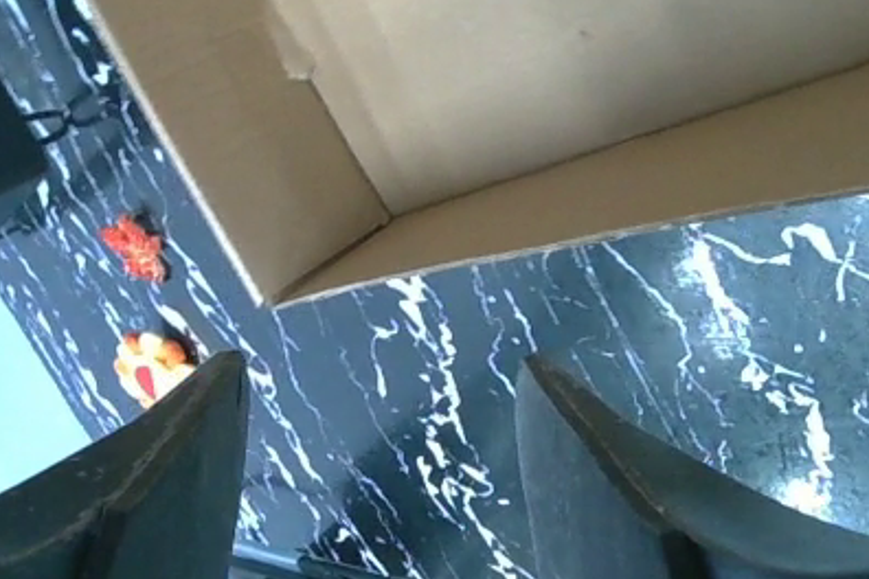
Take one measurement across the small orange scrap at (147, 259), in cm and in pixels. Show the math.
True size: about 4.0 cm
Endpoints: (119, 222), (163, 280)
Size in the image = sqrt((163 - 119)^2 + (280 - 222)^2) = 73 px
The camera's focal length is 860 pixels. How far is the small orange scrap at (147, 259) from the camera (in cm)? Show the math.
Depth = focal length * true size / size in the image = 860 * 4.0 / 73 = 47.1 cm
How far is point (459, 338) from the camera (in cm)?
32.2
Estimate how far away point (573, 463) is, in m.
0.102
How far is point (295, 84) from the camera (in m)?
0.305
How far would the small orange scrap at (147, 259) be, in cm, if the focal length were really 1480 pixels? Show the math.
Depth = focal length * true size / size in the image = 1480 * 4.0 / 73 = 81.1 cm
